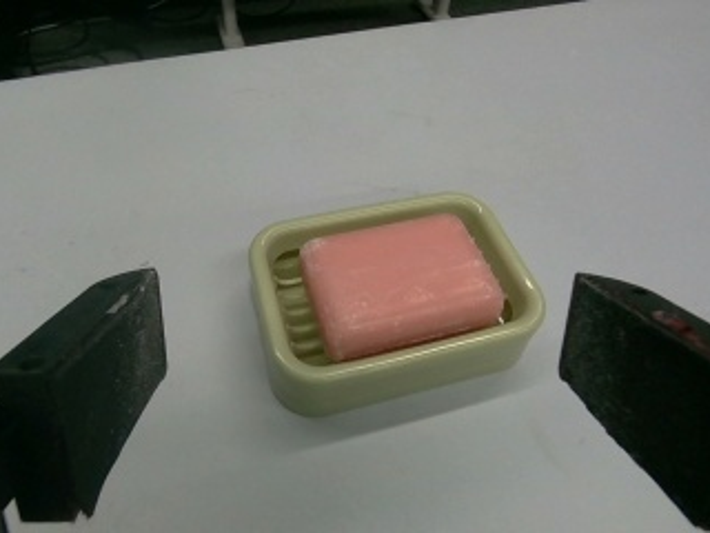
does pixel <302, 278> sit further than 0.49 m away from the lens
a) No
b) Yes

a

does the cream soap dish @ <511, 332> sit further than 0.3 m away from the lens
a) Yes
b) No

b

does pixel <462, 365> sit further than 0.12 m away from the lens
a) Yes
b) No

a

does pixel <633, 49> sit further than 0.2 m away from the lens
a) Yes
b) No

a

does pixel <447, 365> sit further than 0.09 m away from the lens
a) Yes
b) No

a

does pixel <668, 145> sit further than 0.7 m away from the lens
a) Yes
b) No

b

